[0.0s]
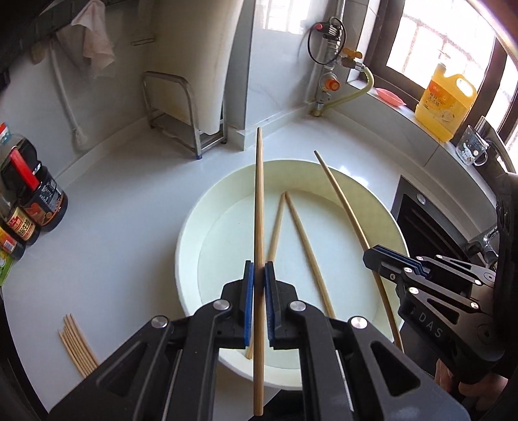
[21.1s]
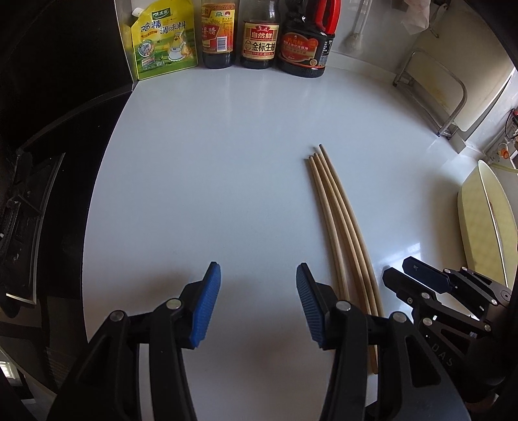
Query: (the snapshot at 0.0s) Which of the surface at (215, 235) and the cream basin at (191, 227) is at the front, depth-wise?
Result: The cream basin at (191, 227)
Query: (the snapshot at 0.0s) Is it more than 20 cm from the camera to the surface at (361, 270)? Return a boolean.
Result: True
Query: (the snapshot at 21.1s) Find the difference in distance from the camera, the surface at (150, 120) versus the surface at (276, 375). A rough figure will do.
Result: 10 cm
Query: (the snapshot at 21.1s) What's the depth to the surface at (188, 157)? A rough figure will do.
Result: 20 cm
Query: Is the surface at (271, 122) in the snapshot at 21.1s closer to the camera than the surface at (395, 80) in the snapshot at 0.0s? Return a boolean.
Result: True
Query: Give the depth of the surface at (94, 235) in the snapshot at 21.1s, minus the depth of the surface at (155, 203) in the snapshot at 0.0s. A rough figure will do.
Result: -16 cm
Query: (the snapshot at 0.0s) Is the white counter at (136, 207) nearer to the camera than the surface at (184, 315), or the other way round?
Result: The surface at (184, 315)
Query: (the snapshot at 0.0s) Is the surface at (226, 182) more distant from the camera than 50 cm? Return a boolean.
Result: False
